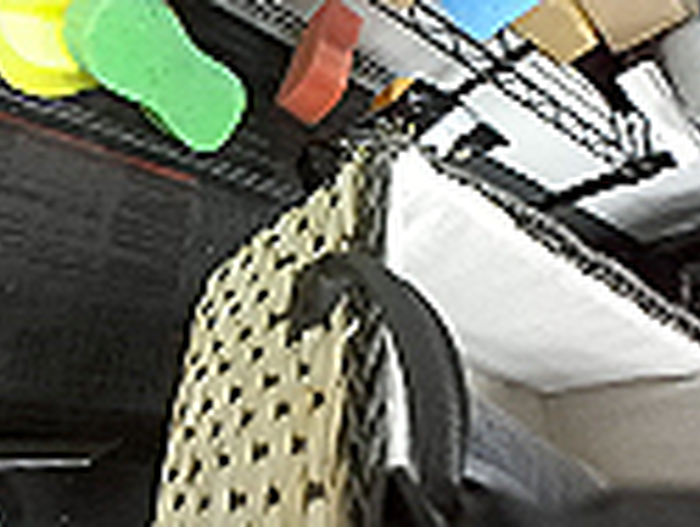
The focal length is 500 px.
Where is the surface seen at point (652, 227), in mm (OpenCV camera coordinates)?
(1003, -120, 1720)

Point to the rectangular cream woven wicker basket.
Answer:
(282,378)

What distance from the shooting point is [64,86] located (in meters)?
0.585

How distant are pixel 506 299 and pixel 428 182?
0.442 feet

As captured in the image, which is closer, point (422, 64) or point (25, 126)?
point (25, 126)

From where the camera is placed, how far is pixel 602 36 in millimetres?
629

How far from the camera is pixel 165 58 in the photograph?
57.8 centimetres

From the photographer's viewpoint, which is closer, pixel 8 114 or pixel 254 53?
pixel 8 114

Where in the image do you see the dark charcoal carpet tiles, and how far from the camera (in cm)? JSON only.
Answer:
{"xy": [14, 266], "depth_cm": 63.9}

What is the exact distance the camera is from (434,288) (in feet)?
1.111

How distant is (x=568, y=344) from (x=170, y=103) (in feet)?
1.686

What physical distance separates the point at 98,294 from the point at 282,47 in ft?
2.136

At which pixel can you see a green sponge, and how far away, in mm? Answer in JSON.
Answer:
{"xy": [159, 64], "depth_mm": 577}

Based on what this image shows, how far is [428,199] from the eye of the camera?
267mm

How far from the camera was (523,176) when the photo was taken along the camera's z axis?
1533mm

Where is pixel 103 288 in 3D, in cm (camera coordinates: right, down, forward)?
(-35.5, 3.6, 70.5)

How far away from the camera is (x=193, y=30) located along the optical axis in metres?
0.923

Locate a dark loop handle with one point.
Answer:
(400, 350)

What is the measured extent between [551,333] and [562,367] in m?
0.061

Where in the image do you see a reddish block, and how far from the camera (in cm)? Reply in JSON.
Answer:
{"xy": [322, 58], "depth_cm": 79.2}

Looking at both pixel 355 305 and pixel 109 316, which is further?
pixel 109 316

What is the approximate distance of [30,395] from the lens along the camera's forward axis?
614mm
